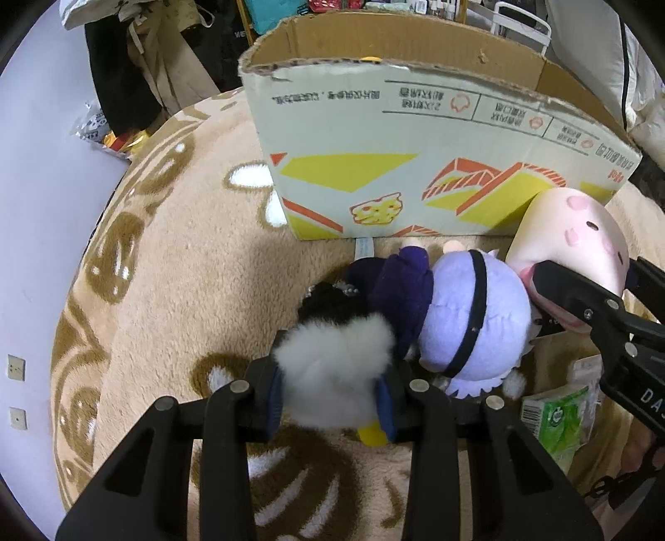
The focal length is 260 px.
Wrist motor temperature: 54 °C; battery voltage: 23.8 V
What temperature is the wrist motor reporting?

The wrist motor is reporting 54 °C.

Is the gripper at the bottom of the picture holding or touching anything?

Yes, it has a plush toy with white fluffy fur between its two jaws.

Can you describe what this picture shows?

A black gripper reaches over a beige and brown patterned blanket with several plush toys on it, next to an open cardboard box with yellow and orange designs.

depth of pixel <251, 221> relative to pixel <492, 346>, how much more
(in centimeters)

7.8cm

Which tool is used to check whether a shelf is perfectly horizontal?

A spirit level

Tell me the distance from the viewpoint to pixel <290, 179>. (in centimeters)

10.9cm

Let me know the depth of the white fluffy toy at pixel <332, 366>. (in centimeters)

8.7cm

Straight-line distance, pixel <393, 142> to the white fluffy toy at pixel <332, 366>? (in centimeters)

8.8cm

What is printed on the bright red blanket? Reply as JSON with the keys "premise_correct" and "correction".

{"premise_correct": false, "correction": "The blanket is beige and brown, not bright red."}

